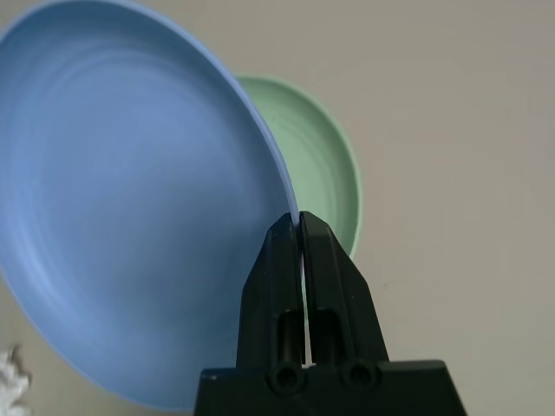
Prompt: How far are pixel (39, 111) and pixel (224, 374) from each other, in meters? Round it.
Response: About 0.16m, straight-line.

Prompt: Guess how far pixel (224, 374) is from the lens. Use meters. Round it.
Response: Around 0.06m.

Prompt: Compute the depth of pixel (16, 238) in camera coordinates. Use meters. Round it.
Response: Close to 0.18m.

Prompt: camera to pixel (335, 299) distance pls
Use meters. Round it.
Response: About 0.09m from the camera.

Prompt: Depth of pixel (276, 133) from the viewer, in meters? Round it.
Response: It's 0.24m away.

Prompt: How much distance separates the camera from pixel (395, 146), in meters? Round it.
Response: Its depth is about 0.23m.

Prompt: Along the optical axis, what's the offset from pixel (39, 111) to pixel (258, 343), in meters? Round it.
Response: That's about -0.08m.

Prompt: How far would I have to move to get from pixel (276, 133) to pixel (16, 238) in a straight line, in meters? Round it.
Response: ~0.16m

